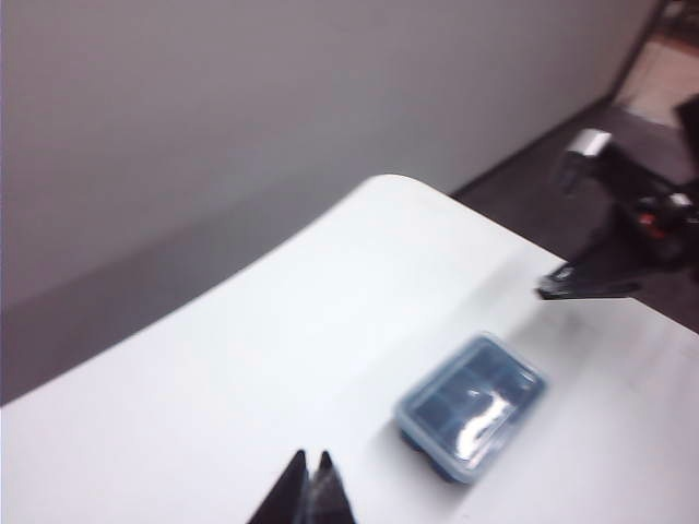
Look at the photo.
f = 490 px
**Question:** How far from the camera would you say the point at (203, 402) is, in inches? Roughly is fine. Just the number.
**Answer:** 13

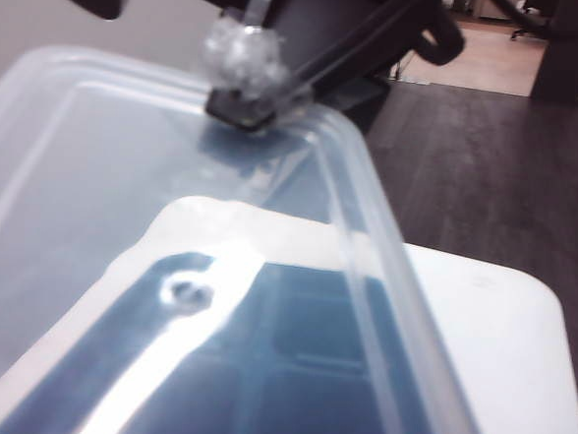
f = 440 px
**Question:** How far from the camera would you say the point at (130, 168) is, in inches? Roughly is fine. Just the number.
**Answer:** 9

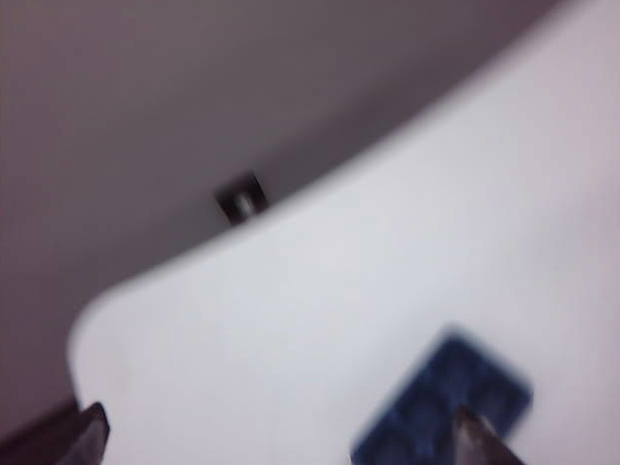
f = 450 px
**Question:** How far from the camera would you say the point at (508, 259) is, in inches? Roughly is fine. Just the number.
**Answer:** 14

